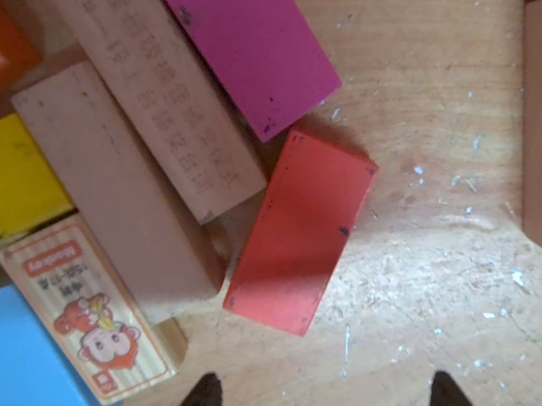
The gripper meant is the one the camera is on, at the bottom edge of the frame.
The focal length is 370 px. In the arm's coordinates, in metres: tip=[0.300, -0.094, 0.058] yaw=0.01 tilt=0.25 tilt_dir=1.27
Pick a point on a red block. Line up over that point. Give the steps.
Red block: pixel (300, 232)
Spot straight below the gripper: (319, 323)
Gap right in the image ≈ -0.006 m
Gap up in the image ≈ 0.030 m
Image right, in the arm's axes = (cos(yaw), sin(yaw)) = (cos(0.01), sin(0.01)) = (1.000, 0.010)
Image up, in the arm's axes = (-sin(yaw), cos(yaw)) = (-0.010, 1.000)
Move = gap right * image right + gap up * image up = -0.006 * (1.000, 0.010) + 0.030 * (-0.010, 1.000) = (-0.006, 0.030) m
New position = tip + move = (0.300, -0.094) + (-0.006, 0.030) = (0.294, -0.064) m
Length of the move = sqrt((-0.006)^2 + 0.030^2) = 0.031 m
Lined up to begin with (within 0.02 m)? 0.031 >= 0.02, so no
